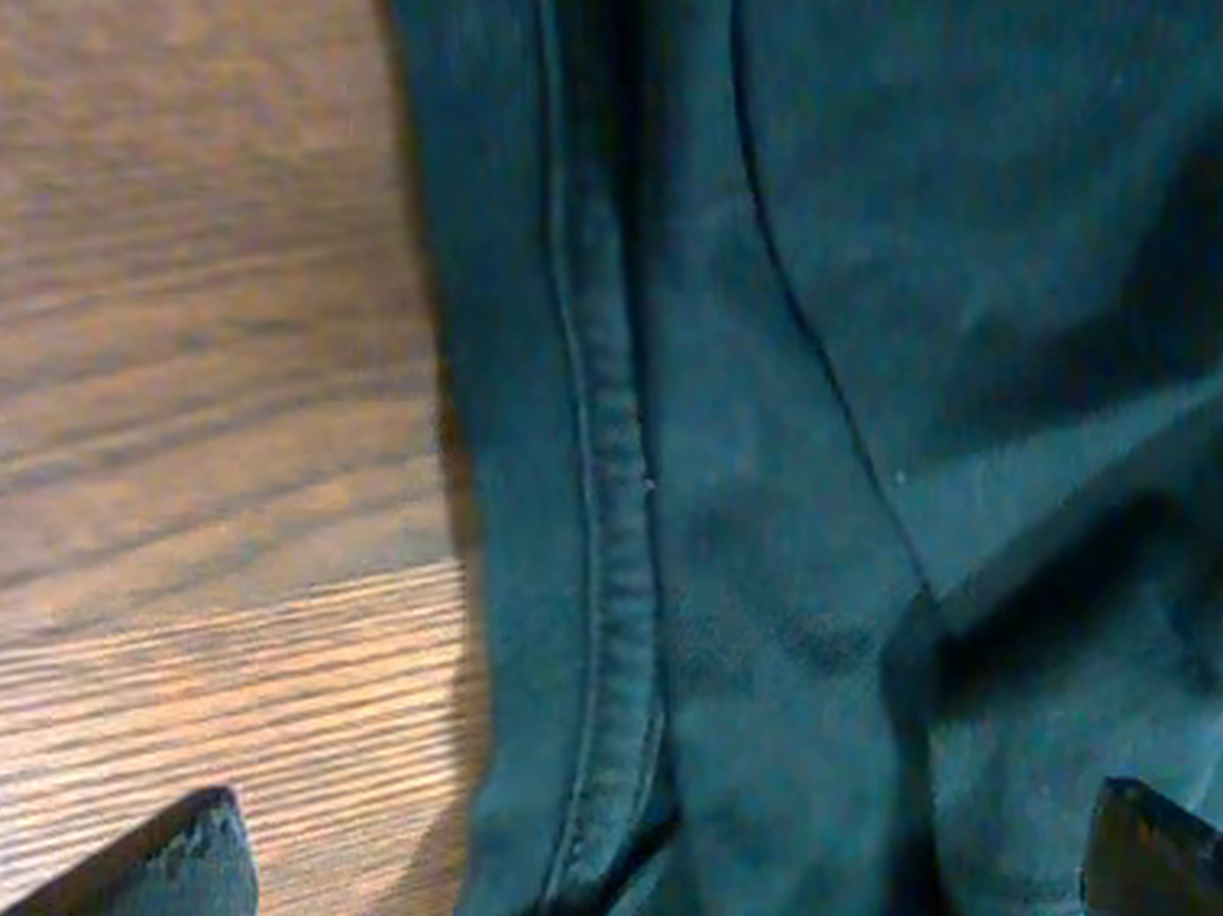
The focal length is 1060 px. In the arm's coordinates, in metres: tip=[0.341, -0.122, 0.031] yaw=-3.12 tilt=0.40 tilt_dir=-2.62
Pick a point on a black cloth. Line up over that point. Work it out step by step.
Black cloth: at (1066, 241)
Spot straight below the gripper: (556, 657)
Error right in the image ≈ 0.072 m
Error up in the image ≈ 0.050 m
Image right, in the arm's axes = (cos(yaw), sin(yaw)) = (cos(-3.12), sin(-3.12)) = (-1.000, -0.022)
Image up, in the arm's axes = (-sin(yaw), cos(yaw)) = (0.022, -1.000)
Move = error right × image right + error up × image up = 0.072 × (-1.000, -0.022) + 0.050 × (0.022, -1.000) = (-0.071, -0.052) m
New position = tip + move = (0.341, -0.122) + (-0.071, -0.052) = (0.270, -0.174) m
Distance to move = √((-0.071)² + (-0.052)²) = 0.088 m
Already lined up (within 0.02 m)? 0.088 ≥ 0.02, so no
